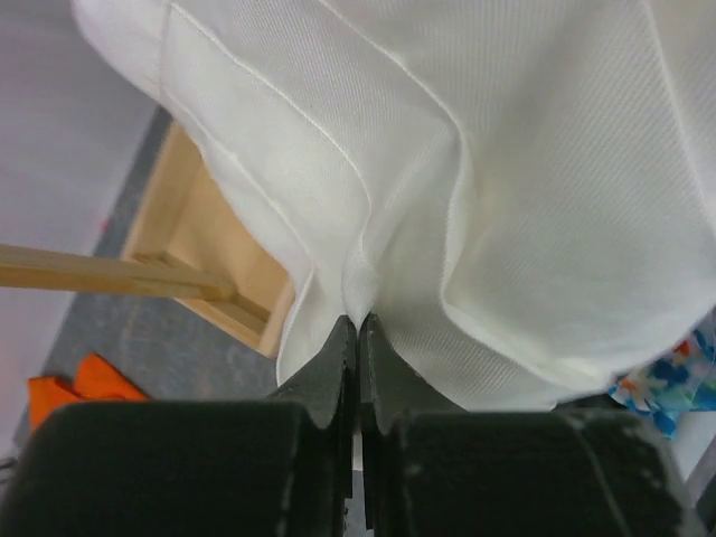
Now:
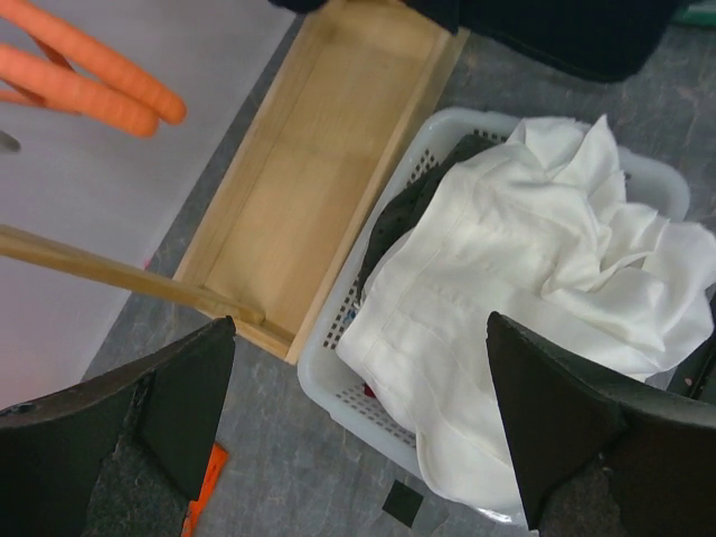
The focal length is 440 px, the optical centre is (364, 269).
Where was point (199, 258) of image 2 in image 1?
[154, 220]
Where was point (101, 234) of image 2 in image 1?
[34, 195]
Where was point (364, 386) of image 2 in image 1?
hidden
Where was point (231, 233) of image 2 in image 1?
[191, 185]
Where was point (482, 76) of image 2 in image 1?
out of view
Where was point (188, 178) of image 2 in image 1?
[138, 116]
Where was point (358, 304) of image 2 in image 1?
hidden
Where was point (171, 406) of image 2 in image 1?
on the gripper
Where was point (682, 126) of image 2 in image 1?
out of view
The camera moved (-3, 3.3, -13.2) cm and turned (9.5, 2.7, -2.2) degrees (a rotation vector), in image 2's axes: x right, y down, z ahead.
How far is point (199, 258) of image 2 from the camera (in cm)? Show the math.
In image 1: (154, 220)
Lens distortion: small
Without the rotation = (154, 220) rotated by (-9.5, -2.7, 2.2) degrees = (130, 284)
Shift in x = 130 - 199 = -69 px
Pixels from centre = 130 - 364 = -234 px
Depth = (focal length × move right - pixels from centre × move ahead) / shift = (440 × (-3) - (-234) × (-13.2)) / (-69) = (-1320 - 3088.8) / (-69) = -4408.8 / (-69) = 63.9 cm
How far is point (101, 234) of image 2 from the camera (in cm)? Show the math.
In image 1: (34, 195)
Lens distortion: small
Without the rotation = (34, 195) rotated by (-9.5, -2.7, 2.2) degrees = (8, 254)
Shift in x = 8 - 101 = -93 px
Pixels from centre = 8 - 364 = -356 px
Depth = (focal length × move right - pixels from centre × move ahead) / shift = (440 × (-3) - (-356) × (-13.2)) / (-93) = (-1320 - 4699.2) / (-93) = -6019.2 / (-93) = 64.7 cm
